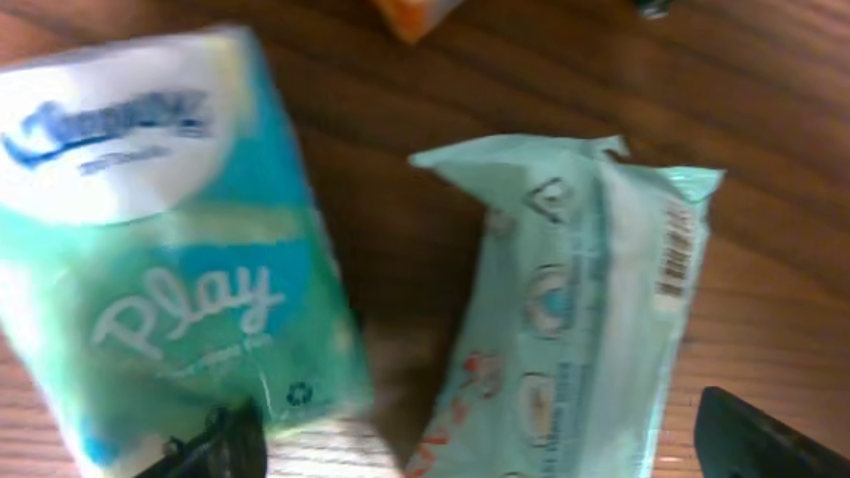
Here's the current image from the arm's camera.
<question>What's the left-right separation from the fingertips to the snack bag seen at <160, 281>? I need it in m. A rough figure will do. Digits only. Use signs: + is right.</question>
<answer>-0.05</answer>
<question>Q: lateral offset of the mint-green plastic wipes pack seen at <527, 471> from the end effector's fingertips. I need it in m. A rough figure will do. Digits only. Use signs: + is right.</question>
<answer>+0.01</answer>
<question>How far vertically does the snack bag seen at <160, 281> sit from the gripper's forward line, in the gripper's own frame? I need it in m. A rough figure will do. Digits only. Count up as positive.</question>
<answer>+0.03</answer>
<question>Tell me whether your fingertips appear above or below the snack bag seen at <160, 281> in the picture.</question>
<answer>below</answer>
